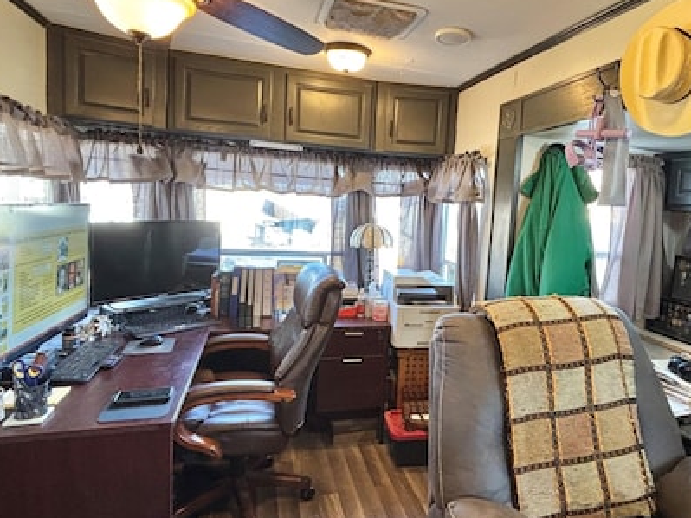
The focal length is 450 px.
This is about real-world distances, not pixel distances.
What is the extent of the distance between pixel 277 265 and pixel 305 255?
415 mm

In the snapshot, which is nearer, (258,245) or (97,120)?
(97,120)

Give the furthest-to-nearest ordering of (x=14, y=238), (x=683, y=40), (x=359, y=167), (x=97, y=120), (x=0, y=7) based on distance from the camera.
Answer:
(x=359, y=167) → (x=97, y=120) → (x=0, y=7) → (x=14, y=238) → (x=683, y=40)

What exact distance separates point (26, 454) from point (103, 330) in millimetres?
951

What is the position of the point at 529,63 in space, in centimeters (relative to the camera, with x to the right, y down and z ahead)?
(95, -101, 216)

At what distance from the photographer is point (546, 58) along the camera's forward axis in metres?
2.03

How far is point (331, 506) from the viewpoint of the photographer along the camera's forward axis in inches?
88.3

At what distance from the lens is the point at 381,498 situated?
2.29 metres

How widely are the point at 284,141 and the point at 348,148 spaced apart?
41cm

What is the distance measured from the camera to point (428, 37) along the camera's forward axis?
2113 millimetres

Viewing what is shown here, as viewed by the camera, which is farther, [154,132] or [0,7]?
[154,132]

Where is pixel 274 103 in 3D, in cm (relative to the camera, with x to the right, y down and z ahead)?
(-42, -97, 282)

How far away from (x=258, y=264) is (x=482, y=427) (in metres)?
1.92

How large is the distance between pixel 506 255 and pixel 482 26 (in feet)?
3.79

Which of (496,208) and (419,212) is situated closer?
(496,208)

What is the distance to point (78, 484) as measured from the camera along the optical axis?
4.83 ft

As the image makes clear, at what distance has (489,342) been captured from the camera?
4.53ft

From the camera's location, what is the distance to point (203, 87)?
2.73m

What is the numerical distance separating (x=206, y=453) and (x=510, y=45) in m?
2.27

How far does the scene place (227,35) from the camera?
2.38 metres

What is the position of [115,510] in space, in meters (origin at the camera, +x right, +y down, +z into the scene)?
(-0.69, 0.76, 1.50)

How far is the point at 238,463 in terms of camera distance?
89.4 inches

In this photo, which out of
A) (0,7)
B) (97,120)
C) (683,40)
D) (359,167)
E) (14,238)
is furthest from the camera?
(359,167)
